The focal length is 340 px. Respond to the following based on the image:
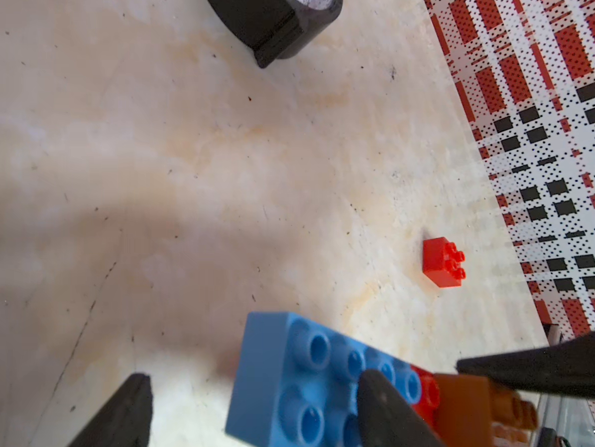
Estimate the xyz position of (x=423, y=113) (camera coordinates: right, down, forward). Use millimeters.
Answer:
(145, -122, 416)

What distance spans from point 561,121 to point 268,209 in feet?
1.754

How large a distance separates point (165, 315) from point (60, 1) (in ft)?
0.465

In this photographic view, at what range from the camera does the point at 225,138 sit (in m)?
0.191

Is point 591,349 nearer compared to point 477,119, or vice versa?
point 591,349

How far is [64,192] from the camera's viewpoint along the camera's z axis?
4.89 inches

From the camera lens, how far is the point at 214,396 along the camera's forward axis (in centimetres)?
15.7

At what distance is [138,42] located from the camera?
160 mm

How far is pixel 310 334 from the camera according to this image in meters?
0.095

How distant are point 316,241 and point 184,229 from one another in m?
0.097

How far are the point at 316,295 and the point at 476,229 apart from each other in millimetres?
312

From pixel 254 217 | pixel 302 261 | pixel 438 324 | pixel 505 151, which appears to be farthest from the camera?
pixel 505 151

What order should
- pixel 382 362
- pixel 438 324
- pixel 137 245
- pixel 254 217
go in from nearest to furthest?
pixel 382 362 → pixel 137 245 → pixel 254 217 → pixel 438 324

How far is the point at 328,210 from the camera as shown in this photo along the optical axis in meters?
0.247

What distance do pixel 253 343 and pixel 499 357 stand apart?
0.303 ft

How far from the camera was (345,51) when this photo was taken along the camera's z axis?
31.5 centimetres

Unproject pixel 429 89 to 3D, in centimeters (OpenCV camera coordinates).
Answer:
(16.4, -16.1, 44.8)

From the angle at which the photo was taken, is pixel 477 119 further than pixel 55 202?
Yes

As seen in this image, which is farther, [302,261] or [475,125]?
[475,125]

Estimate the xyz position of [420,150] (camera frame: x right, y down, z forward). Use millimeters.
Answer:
(130, -76, 386)

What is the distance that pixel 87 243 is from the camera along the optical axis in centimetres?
12.7

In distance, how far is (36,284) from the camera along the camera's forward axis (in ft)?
0.370

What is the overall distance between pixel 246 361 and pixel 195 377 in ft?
0.226
